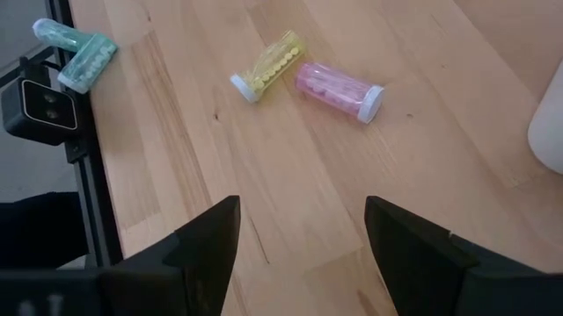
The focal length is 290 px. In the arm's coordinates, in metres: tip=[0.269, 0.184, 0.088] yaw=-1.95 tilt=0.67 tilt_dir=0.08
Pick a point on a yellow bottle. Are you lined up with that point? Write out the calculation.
Yellow bottle: pixel (252, 80)
Spot straight below the gripper: (342, 215)
Offset right in the image ≈ -0.062 m
Offset up in the image ≈ 0.104 m
Image right, in the arm's axes = (cos(yaw), sin(yaw)) = (cos(-1.95), sin(-1.95)) = (-0.370, -0.929)
Image up, in the arm's axes = (-sin(yaw), cos(yaw)) = (0.929, -0.370)
Move = offset right × image right + offset up × image up = -0.062 × (-0.370, -0.929) + 0.104 × (0.929, -0.370) = (0.120, 0.019) m
Target = tip + move = (0.269, 0.184) + (0.120, 0.019) = (0.389, 0.203) m
Length of the move = √(0.120² + 0.019²) = 0.121 m
Lined up (within 0.02 m)? 0.121 ≥ 0.02, so no
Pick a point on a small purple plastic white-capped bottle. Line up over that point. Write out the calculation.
Small purple plastic white-capped bottle: pixel (353, 96)
Spot straight below the gripper: (342, 215)
Offset right in the image ≈ 0.013 m
Offset up in the image ≈ 0.081 m
Image right, in the arm's axes = (cos(yaw), sin(yaw)) = (cos(-1.95), sin(-1.95)) = (-0.370, -0.929)
Image up, in the arm's axes = (-sin(yaw), cos(yaw)) = (0.929, -0.370)
Move = offset right × image right + offset up × image up = 0.013 × (-0.370, -0.929) + 0.081 × (0.929, -0.370) = (0.070, -0.042) m
Target = tip + move = (0.269, 0.184) + (0.070, -0.042) = (0.339, 0.142) m
Length of the move = √(0.070² + (-0.042)²) = 0.082 m
Lined up to begin with (within 0.02 m)? 0.082 ≥ 0.02, so no
